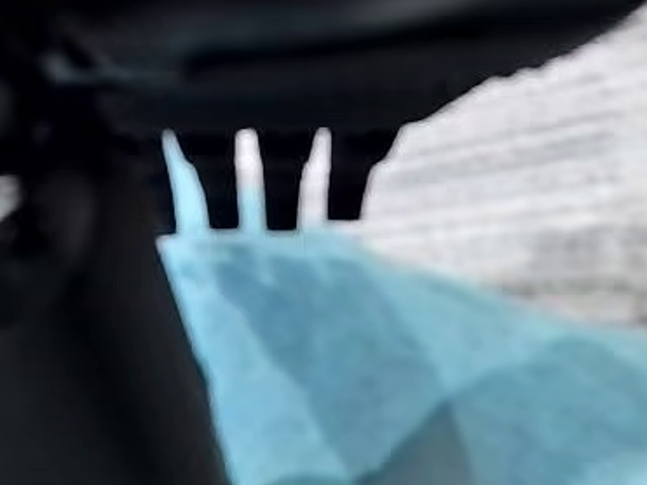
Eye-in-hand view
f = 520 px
the depth at the spot at (x=34, y=423)?
[A] 6.7 centimeters [B] 3.1 centimeters
Answer: [A]
How far away from the viewer does the spot at (x=11, y=178) sit?
[A] 11.6 centimeters [B] 6.1 centimeters
Answer: [B]
Say whether the spot at (x=119, y=217) is located less than 9.2 centimeters from the camera that shot this.
[A] Yes [B] No
Answer: [A]
For this image, determine the depth of the spot at (x=91, y=355).
[A] 6.8 centimeters [B] 4.7 centimeters
Answer: [A]
How far is the spot at (x=37, y=396) from where the picture was taken?
[A] 3.2 centimeters [B] 6.6 centimeters
Answer: [B]
